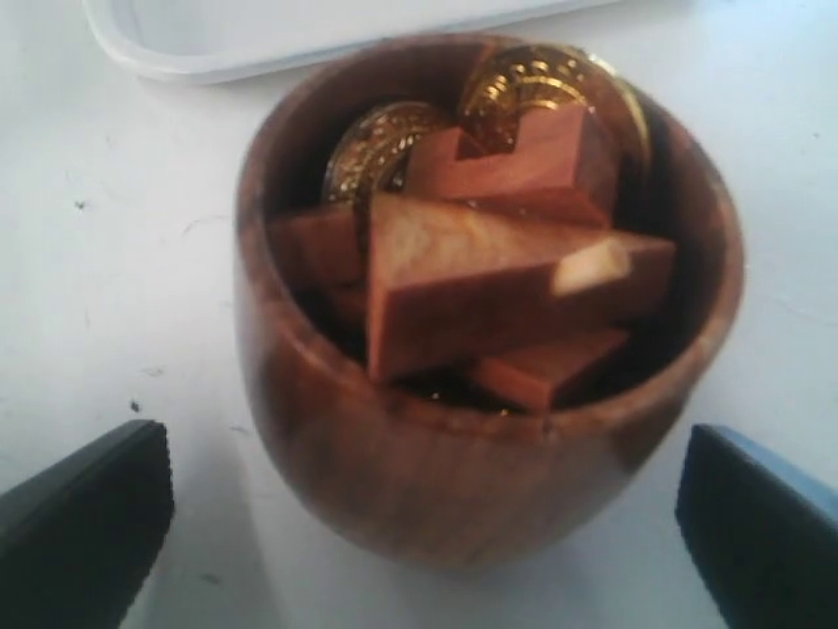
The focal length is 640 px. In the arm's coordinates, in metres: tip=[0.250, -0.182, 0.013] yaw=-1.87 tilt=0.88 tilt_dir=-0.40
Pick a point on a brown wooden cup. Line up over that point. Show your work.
Brown wooden cup: at (485, 395)
Where the gripper would land: (426, 457)
Error right in the picture ≈ 0.001 m
Error up in the picture ≈ -0.005 m, after correcting for the viewing angle (in raw pixels, the point is above the landing spot)
Picture right, in the arm's axes = (cos(yaw), sin(yaw)) = (cos(-1.87), sin(-1.87)) = (-0.295, -0.956)
Picture up, in the arm's axes = (-sin(yaw), cos(yaw)) = (0.956, -0.295)
Move = error right × picture right + error up × picture up = 0.001 × (-0.295, -0.956) + (-0.005) × (0.956, -0.295) = (-0.005, 0.001) m
New position = tip + move = (0.250, -0.182) + (-0.005, 0.001) = (0.245, -0.181) m
Length of the move = √((-0.005)² + 0.001²) = 0.005 m
Lined up already (within 0.02 m)? 0.005 < 0.02, so yes
